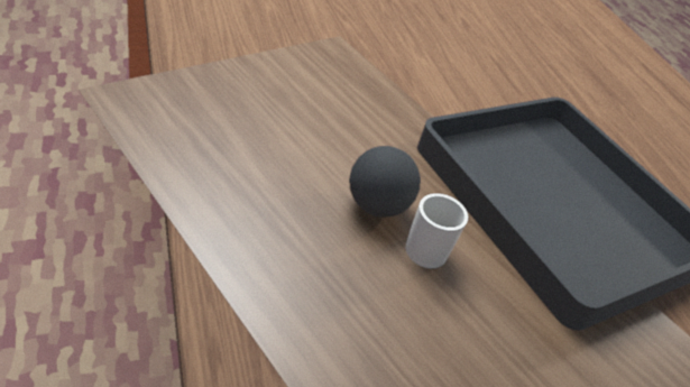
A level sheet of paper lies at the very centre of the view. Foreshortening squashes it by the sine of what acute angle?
42°
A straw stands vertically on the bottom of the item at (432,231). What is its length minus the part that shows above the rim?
2 in
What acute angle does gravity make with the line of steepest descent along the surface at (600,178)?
90°
